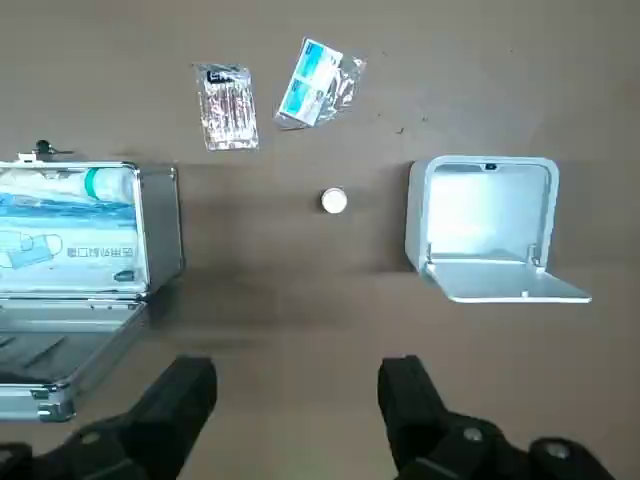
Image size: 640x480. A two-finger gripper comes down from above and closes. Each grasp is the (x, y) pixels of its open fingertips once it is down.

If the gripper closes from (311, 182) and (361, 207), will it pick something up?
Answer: Yes

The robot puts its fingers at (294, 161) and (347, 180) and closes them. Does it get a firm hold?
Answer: No

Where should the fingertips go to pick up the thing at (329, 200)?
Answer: [[315, 200], [352, 197]]

